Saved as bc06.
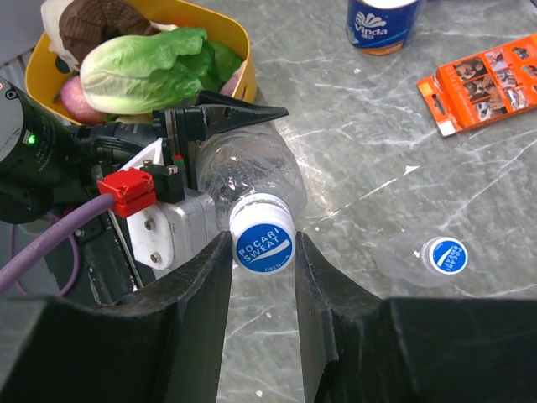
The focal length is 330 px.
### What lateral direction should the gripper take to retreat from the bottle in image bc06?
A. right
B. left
B.

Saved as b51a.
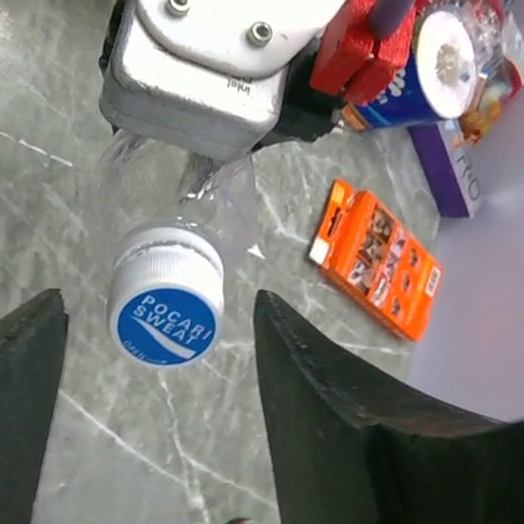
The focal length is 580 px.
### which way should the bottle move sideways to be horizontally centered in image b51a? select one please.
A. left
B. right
B.

